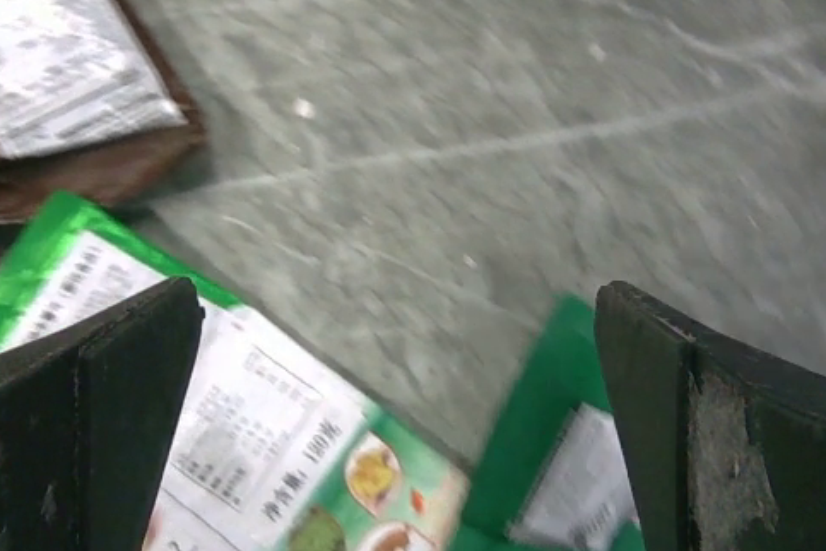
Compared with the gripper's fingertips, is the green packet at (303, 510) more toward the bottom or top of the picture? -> bottom
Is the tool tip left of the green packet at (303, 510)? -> no
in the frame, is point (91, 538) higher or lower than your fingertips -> lower
